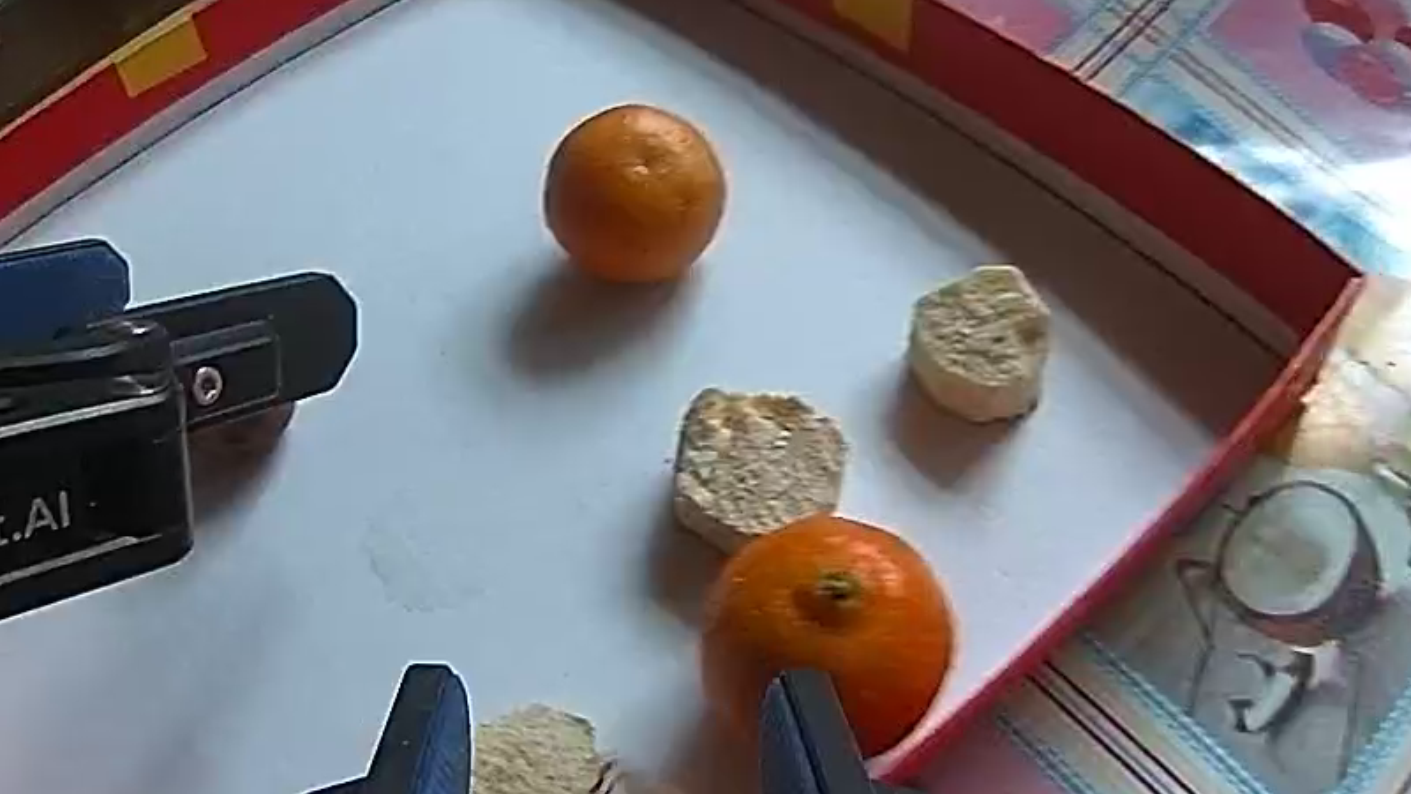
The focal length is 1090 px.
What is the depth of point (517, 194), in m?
0.235
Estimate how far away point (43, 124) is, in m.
0.263
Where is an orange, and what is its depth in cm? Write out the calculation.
Pixel: (829, 595)
Endpoints: (709, 601), (950, 658)
Apparent span = sqrt((950 - 709)**2 + (658 - 601)**2) = 248 px
Actual span ~ 3.2 cm
Depth = focal length * actual span / apparent span = 1090 * 3.2 / 248 = 14.1 cm
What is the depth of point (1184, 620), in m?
0.154
